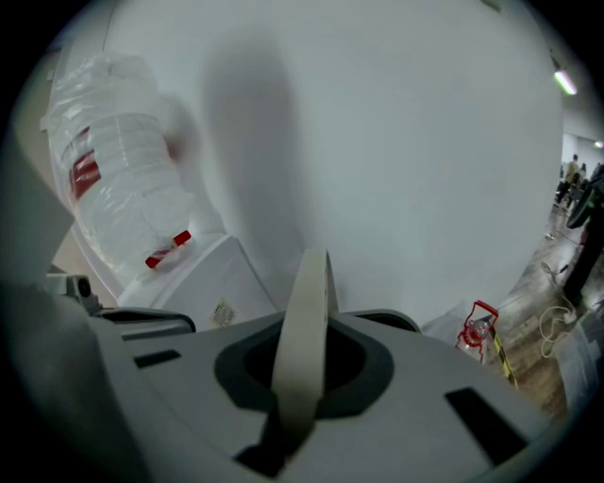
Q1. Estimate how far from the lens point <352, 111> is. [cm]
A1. 18.7 centimetres

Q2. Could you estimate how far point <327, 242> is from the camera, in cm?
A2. 32.6 centimetres

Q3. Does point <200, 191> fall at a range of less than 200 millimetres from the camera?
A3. no

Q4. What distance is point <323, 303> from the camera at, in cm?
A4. 8.7 centimetres

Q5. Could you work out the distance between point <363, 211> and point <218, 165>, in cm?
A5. 33.1 centimetres

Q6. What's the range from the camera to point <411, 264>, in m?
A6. 0.325 metres

